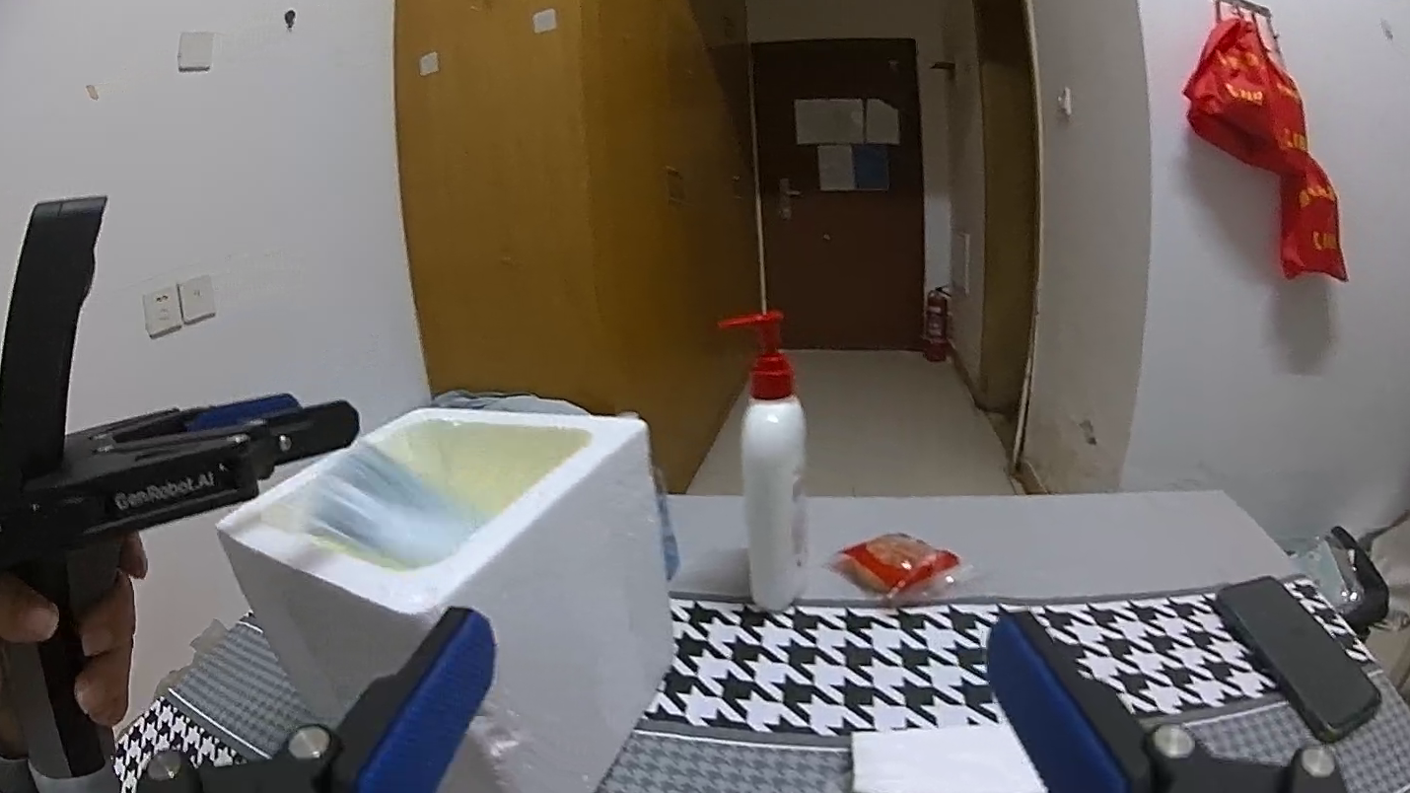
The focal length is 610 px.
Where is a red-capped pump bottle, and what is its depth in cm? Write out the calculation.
Position in the image: (775, 480)
Opposite edges: (742, 463), (805, 456)
Size in pixels = √((805 − 742)² + (463 − 456)²) = 63 px
True size ≈ 4.0 cm
Depth = focal length × true size ÷ size in pixels = 610 × 4.0 ÷ 63 = 38.7 cm
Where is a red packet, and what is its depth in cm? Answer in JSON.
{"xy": [896, 564], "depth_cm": 41.1}
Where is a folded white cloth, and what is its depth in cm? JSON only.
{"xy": [946, 776], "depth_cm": 24.5}
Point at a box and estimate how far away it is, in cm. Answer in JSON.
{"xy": [541, 638], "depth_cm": 22.6}
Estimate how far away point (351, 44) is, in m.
1.055
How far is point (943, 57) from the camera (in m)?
3.046
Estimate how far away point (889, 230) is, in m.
3.566
